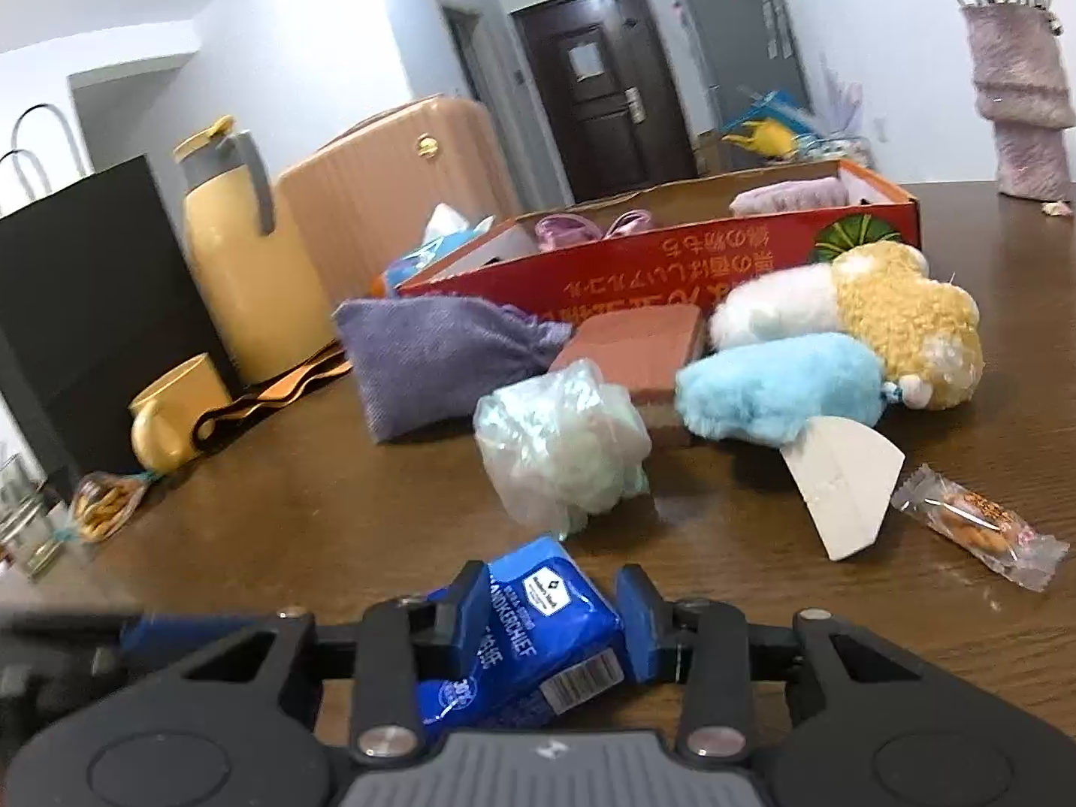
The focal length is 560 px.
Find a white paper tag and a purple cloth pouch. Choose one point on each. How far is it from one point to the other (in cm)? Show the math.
White paper tag: at (845, 482), depth ≈ 15.5 cm
Purple cloth pouch: at (433, 362), depth ≈ 29.2 cm
Difference in the image plane ≈ 16.4 cm
Depth difference = 29.2 − 15.5 = 13.7 cm
Straight-line distance = √(difference in the image plane² + depth difference²) = √(16.4² + 13.7²) = 21.4 cm
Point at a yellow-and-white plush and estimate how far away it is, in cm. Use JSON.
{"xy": [890, 324], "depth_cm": 19.0}
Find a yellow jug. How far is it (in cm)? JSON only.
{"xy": [237, 250], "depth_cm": 50.6}
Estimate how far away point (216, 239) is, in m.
0.495
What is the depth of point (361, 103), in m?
2.408
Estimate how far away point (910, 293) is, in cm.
19.1
